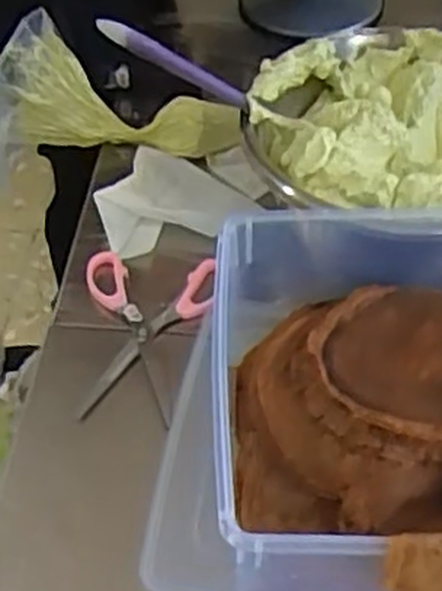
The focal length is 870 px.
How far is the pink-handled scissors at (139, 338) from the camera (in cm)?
77.2
